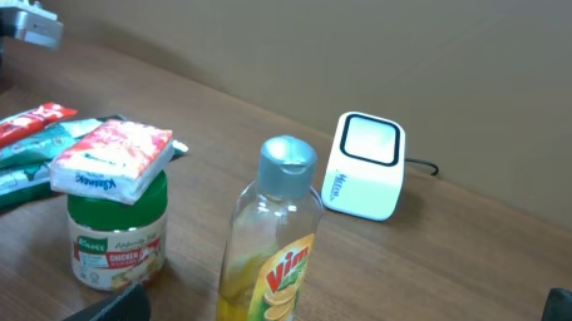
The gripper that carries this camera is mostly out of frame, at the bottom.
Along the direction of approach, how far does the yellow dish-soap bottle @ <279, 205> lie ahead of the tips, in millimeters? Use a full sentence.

The forward distance from the fingertips along the gripper's pointing direction to the yellow dish-soap bottle @ <279, 205> is 123 millimeters.

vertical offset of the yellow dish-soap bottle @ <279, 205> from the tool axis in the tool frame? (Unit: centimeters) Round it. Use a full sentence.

For the arm to point straight at the yellow dish-soap bottle @ <279, 205>, its up/down shift in the tool frame is 5 centimeters down.

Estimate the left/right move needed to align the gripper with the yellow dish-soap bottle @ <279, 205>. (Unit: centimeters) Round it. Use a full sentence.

Relative to the jaws, the side-to-side position of the yellow dish-soap bottle @ <279, 205> is 4 centimeters left.

